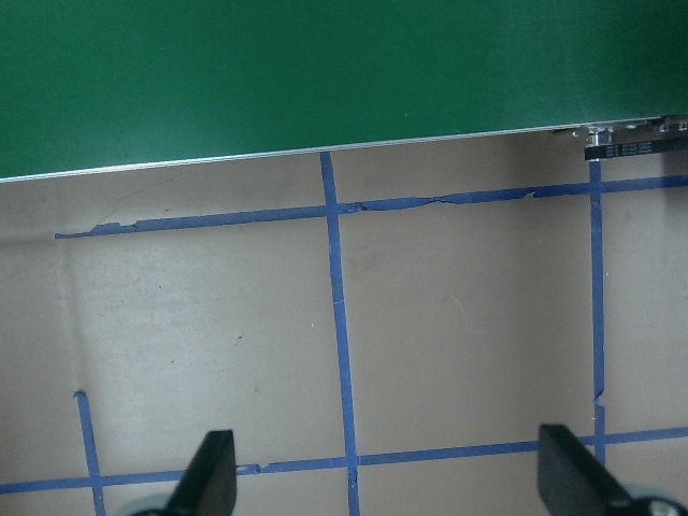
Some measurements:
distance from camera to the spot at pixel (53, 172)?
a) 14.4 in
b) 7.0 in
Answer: a
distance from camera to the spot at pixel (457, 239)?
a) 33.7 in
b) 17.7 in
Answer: b
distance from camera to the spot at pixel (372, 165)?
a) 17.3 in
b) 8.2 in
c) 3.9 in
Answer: a
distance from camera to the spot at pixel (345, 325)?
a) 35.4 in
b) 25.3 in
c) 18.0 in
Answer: c
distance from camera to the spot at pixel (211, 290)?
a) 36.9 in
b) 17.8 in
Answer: b
